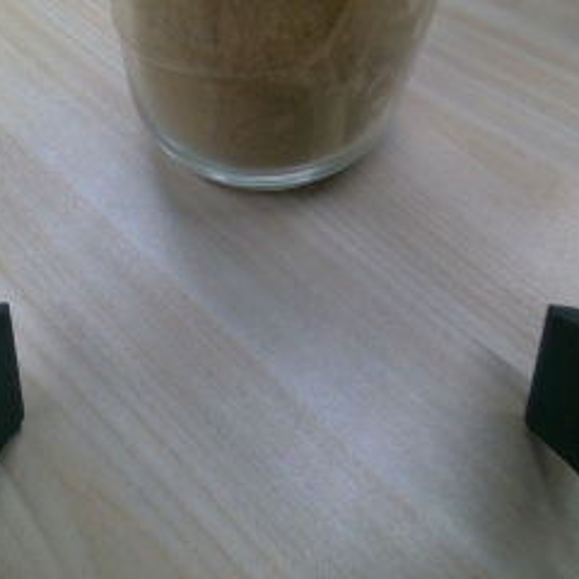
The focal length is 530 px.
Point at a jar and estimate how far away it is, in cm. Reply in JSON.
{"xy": [266, 78], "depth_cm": 6.3}
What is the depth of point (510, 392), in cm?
7.6
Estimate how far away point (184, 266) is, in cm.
8.5
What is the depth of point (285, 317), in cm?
8.1
